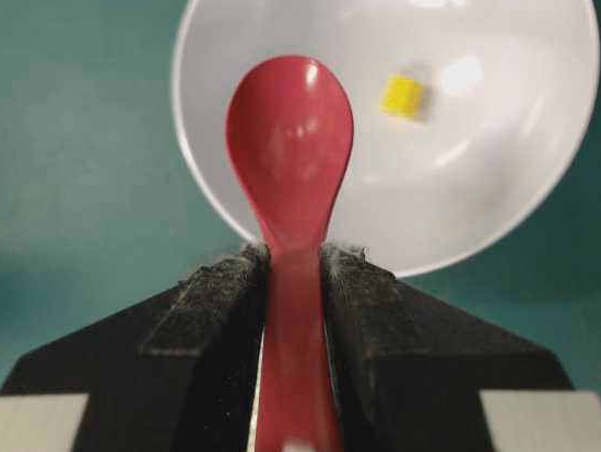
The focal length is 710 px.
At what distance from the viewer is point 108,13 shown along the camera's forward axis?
0.356m

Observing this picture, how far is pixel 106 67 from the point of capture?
1.160 feet

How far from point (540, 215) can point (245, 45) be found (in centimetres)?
14.1

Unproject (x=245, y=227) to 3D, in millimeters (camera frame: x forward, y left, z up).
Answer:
(263, 20, 0)

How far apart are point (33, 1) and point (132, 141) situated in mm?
96

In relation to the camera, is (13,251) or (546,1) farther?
(13,251)

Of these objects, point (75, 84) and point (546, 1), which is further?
point (75, 84)

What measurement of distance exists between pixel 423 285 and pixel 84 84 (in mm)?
194

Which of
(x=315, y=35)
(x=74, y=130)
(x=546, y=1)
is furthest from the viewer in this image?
(x=74, y=130)

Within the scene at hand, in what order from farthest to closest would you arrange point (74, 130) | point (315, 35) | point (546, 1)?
1. point (74, 130)
2. point (315, 35)
3. point (546, 1)

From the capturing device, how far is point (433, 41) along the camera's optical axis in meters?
0.300

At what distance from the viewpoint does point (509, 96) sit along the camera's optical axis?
0.922 feet

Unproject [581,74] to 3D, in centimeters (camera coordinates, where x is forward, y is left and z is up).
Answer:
(23.9, -9.5, 5.1)

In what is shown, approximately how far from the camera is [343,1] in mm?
307

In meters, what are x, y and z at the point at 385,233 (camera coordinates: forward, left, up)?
(0.277, -0.033, -0.003)

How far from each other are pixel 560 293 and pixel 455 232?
0.062 m

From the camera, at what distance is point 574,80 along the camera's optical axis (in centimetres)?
24.3

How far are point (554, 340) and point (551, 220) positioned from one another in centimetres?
4.9

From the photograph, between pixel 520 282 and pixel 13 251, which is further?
pixel 13 251

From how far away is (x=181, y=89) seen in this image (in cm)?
27.3

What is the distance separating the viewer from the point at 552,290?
0.944ft

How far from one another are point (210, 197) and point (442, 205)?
9.0cm

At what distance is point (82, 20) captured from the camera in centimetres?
36.0
